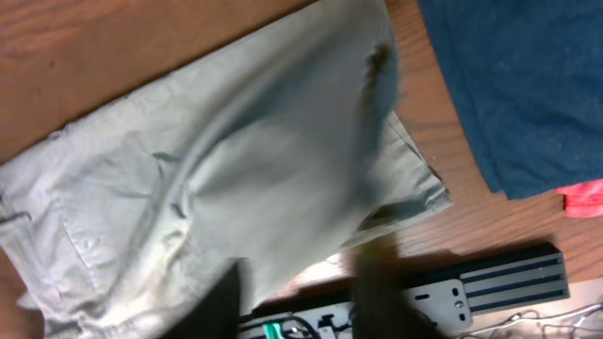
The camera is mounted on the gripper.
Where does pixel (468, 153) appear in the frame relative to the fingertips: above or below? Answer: above
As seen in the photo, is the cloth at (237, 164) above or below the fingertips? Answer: above
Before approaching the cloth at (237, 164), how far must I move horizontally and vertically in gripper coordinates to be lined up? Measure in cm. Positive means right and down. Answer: -6.9, 6.6
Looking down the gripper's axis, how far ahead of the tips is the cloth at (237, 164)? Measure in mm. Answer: 239
